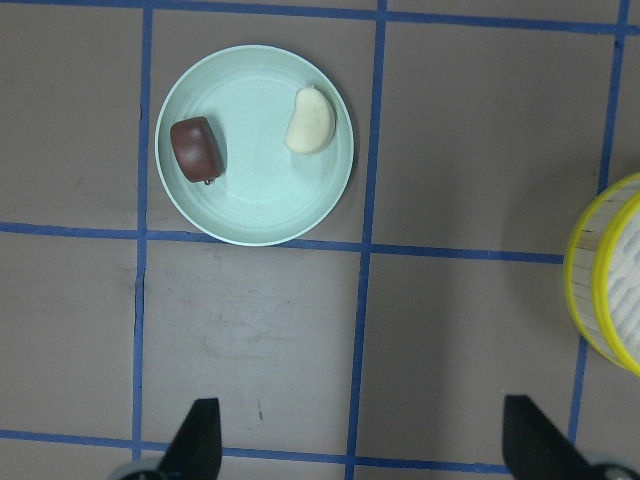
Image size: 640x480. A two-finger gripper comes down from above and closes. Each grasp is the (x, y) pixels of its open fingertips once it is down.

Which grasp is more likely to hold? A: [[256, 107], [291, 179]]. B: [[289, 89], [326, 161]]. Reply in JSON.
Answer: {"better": "B", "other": "slips"}

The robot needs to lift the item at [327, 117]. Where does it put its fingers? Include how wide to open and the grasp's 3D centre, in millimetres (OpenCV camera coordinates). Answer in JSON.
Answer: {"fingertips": [[283, 117], [343, 135]], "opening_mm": 65, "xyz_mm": [-11, -116, 478]}

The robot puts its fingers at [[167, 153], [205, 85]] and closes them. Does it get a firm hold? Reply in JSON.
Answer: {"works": false, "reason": "slips"}

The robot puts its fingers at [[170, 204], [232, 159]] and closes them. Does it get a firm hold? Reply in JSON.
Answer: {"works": true}

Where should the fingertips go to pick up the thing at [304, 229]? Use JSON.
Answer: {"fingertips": [[201, 112], [226, 182]]}

